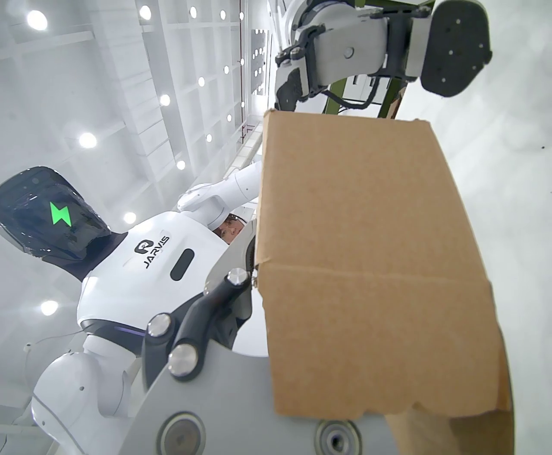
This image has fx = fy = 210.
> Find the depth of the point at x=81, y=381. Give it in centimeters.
27.9 cm.
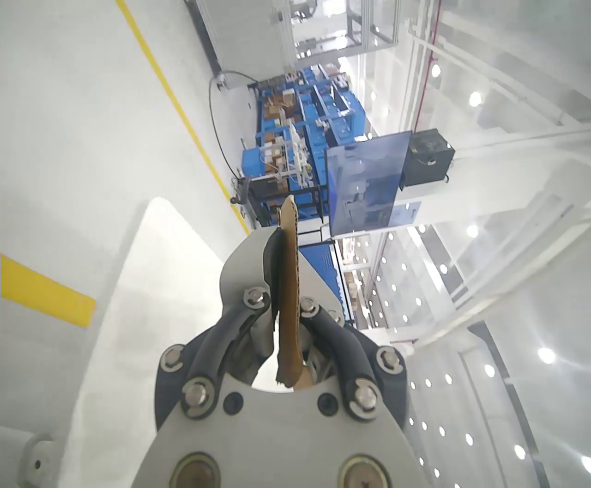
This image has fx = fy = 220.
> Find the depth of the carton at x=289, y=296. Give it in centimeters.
10.0 cm.
